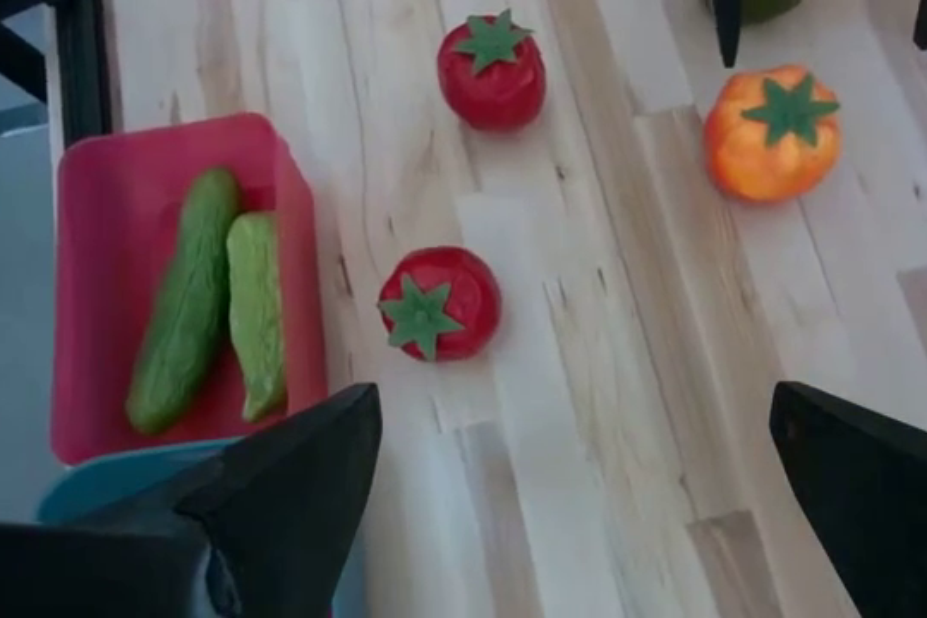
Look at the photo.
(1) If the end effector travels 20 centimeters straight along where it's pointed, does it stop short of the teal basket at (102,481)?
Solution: no
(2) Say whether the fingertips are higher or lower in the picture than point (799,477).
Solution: higher
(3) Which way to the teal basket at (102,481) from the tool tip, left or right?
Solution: left
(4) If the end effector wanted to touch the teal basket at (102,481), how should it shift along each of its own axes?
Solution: left: 22.3 centimeters, then down: 11.7 centimeters, then forward: 13.3 centimeters
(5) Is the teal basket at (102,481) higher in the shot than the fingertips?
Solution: no
